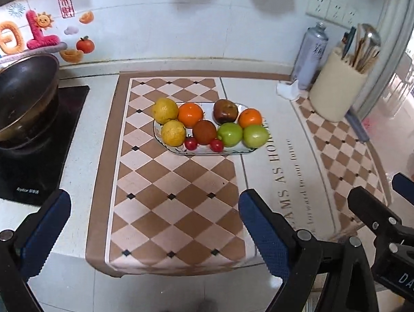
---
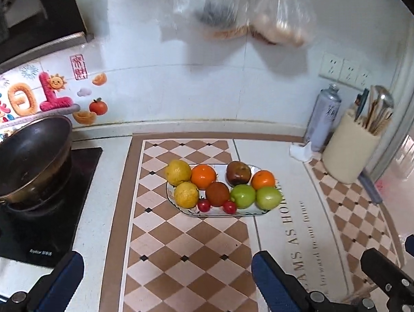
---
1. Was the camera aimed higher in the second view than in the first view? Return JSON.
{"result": "yes"}
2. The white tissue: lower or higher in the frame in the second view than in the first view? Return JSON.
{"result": "lower"}
